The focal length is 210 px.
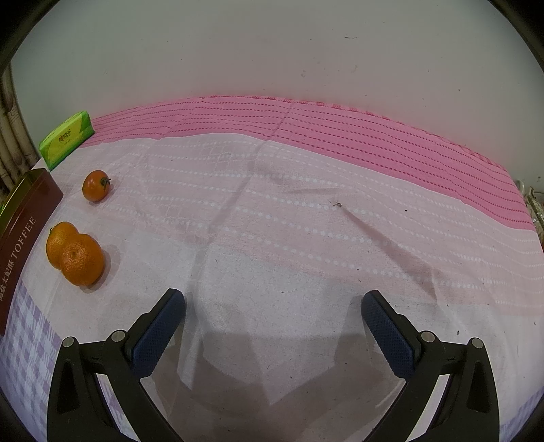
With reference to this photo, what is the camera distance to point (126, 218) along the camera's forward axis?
148mm

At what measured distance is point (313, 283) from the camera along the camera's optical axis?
0.381 feet

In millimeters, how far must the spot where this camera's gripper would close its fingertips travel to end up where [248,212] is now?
54

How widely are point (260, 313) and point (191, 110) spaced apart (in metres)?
0.309

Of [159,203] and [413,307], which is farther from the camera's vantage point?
[159,203]

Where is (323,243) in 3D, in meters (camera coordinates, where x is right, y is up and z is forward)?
(0.032, -0.008, 0.130)

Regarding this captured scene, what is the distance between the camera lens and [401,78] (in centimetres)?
20.5

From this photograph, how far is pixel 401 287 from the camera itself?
11.1cm

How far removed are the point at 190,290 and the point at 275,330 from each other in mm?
54

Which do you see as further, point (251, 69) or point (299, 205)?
point (251, 69)

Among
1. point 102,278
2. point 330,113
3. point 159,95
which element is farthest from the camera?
point 159,95

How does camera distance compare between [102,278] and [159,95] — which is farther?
[159,95]

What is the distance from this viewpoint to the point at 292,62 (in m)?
0.239

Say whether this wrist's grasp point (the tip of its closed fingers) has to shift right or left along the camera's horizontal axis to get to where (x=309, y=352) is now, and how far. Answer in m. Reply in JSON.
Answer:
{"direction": "right", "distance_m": 0.018}

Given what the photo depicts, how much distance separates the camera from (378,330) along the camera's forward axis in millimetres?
83

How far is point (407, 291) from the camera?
109 mm

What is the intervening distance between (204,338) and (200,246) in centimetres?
5.9

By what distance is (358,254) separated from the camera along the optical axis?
0.125 metres

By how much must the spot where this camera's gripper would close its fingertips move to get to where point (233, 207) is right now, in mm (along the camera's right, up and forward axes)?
(-29, 53, 20)

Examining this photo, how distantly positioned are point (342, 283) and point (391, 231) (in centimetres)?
5.6

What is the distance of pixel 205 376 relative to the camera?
0.279 feet

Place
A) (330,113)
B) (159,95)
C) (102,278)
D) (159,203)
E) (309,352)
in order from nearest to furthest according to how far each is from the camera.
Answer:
(309,352)
(102,278)
(159,203)
(330,113)
(159,95)

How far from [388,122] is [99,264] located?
376 millimetres

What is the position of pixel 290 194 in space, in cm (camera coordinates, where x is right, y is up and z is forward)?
(1.4, 2.6, 15.3)

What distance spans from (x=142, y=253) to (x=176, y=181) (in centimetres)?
7.3

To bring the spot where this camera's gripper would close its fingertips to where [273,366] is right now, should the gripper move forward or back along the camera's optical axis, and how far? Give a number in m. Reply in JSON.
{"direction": "back", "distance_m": 0.040}

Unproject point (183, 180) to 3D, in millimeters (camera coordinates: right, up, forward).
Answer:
(-79, 45, 172)
